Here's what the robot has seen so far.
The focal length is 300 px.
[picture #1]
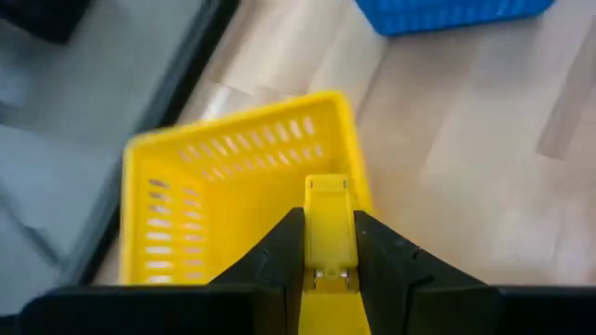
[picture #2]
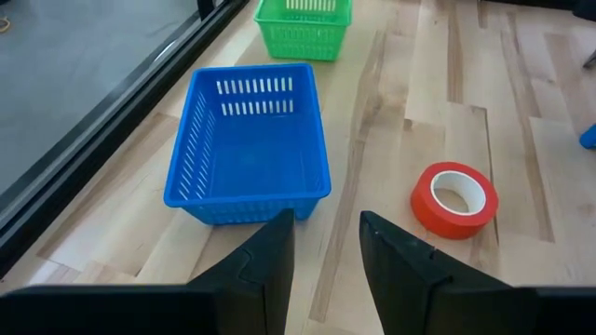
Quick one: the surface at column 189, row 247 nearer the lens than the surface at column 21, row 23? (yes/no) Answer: Yes
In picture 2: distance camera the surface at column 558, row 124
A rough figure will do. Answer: 320 mm
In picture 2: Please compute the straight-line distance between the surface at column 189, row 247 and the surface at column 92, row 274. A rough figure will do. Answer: 73 mm
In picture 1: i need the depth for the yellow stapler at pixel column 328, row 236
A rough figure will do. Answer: 92 mm
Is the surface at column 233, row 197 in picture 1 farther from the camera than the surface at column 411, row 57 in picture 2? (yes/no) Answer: No
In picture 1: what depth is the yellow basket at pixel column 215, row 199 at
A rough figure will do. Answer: 201 mm
